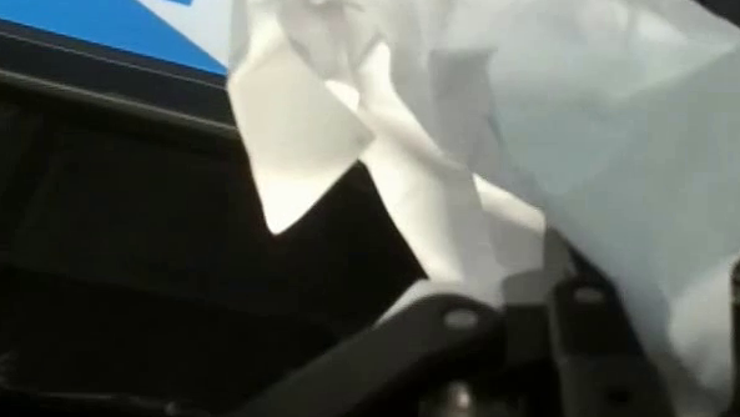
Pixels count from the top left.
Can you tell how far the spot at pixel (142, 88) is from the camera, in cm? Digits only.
35.8
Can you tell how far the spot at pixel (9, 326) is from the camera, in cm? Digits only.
68.8
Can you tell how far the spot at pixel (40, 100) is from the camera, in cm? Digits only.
35.6
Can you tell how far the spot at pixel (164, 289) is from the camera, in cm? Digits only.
73.7
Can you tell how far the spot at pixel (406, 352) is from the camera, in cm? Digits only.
11.2
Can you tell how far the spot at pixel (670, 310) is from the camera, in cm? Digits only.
11.7
